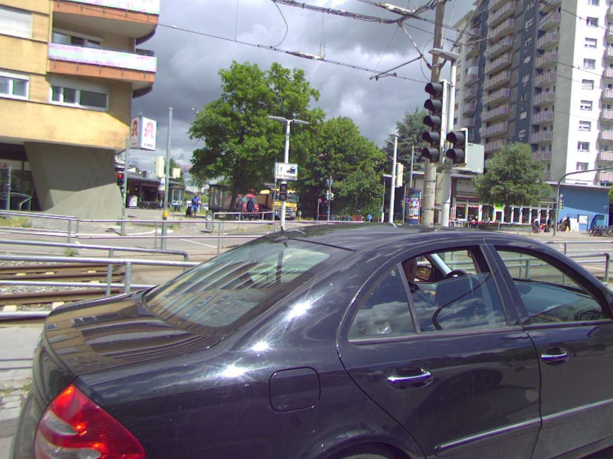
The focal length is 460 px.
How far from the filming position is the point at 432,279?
3970 millimetres

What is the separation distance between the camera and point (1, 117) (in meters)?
21.9

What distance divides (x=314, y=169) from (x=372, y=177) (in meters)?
11.4

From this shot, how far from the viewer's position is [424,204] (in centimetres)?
1256

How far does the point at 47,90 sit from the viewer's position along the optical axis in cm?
2275

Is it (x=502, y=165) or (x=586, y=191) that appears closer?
(x=502, y=165)

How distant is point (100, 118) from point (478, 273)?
2374cm

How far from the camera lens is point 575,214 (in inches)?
2096

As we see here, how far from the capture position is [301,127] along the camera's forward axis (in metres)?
31.7

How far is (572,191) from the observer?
58.9 meters

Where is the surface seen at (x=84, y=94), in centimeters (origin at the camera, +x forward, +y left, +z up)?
(2887, 1355, 795)

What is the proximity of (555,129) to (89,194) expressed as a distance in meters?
62.3

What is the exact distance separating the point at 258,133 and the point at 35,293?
2335cm

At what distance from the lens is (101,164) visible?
24890 millimetres

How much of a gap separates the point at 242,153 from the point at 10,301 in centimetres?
2174

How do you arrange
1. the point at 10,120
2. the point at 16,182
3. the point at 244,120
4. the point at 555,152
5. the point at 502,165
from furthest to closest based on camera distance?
the point at 555,152 → the point at 502,165 → the point at 244,120 → the point at 16,182 → the point at 10,120

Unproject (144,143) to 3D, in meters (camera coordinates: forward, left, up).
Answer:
(23.66, 8.11, 4.15)

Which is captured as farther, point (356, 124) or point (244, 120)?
point (356, 124)

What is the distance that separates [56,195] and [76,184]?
103cm

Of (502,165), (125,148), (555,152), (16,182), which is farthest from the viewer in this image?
(555,152)

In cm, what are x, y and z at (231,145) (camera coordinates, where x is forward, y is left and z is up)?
(2960, 473, 515)

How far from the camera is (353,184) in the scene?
59685 millimetres

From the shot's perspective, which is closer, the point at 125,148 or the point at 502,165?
the point at 125,148
